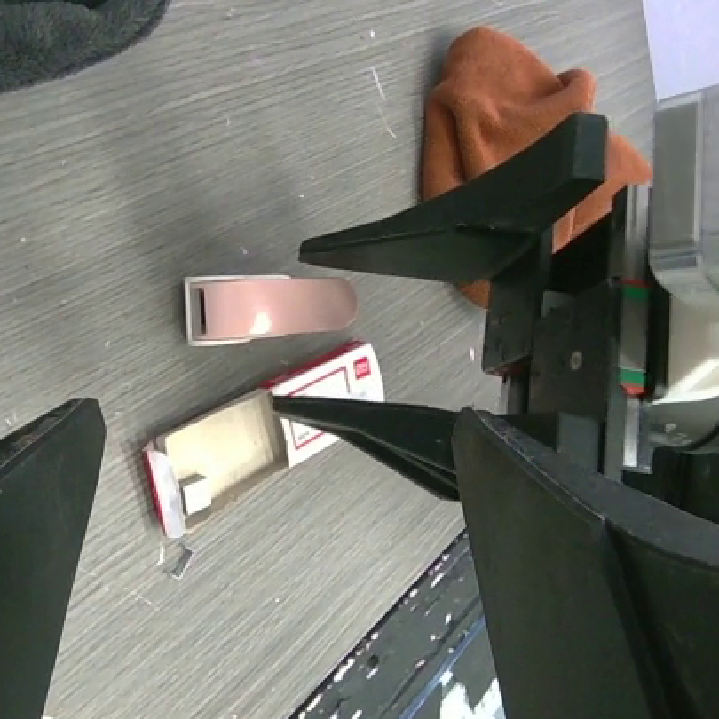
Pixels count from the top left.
Operator: Side of the rust-brown cloth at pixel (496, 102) with respect to the end effector: left or right? Format: JSON
Robot: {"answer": "right"}
Operator: In gripper-forward terms, how far away is the rust-brown cloth from the tips? In mm, please. Format: JSON
Robot: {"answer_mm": 258}
